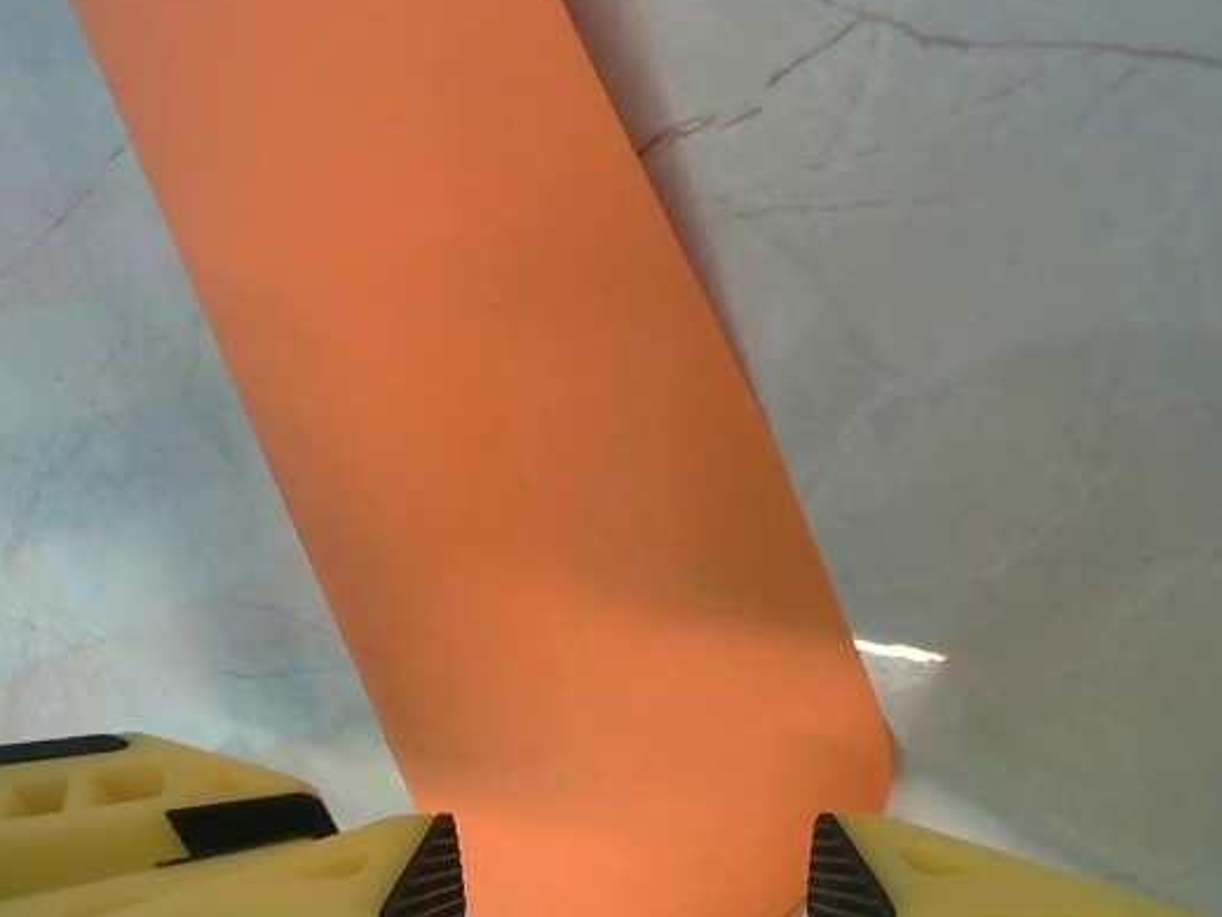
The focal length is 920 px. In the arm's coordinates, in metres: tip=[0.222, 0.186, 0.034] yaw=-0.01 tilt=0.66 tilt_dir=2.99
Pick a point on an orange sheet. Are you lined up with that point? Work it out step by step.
Orange sheet: pixel (503, 409)
Spot straight below the gripper: (760, 740)
Offset right in the image ≈ -0.039 m
Offset up in the image ≈ 0.036 m
Image right, in the arm's axes = (cos(yaw), sin(yaw)) = (cos(-0.01), sin(-0.01)) = (1.000, -0.010)
Image up, in the arm's axes = (-sin(yaw), cos(yaw)) = (0.010, 1.000)
Move = offset right · image right + offset up · image up = -0.039 · (1.000, -0.010) + 0.036 · (0.010, 1.000) = (-0.039, 0.036) m
New position = tip + move = (0.222, 0.186) + (-0.039, 0.036) = (0.183, 0.222) m
Length of the move = √((-0.039)² + 0.036²) = 0.053 m
Lined up (within 0.02 m)? 0.053 ≥ 0.02, so no
